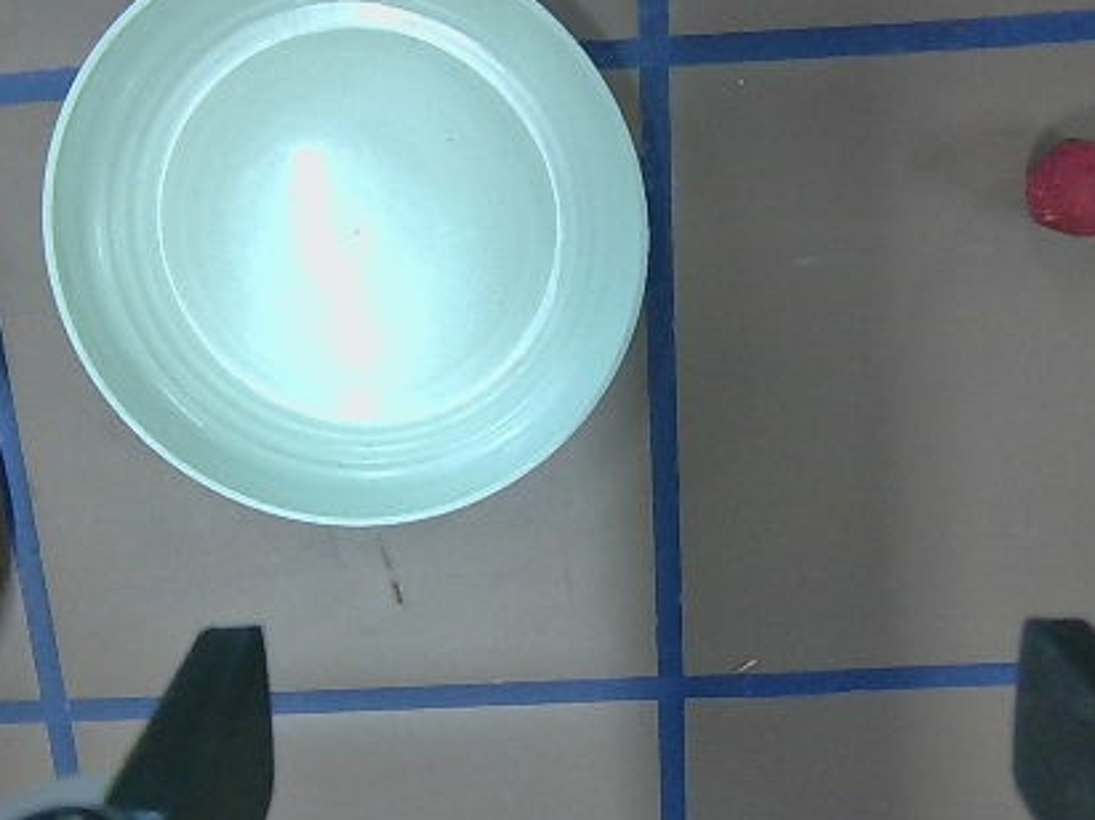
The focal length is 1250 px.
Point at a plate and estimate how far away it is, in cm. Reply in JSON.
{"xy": [350, 222], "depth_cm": 41.9}
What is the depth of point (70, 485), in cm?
45.4
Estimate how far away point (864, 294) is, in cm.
43.0
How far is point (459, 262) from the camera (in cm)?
42.1
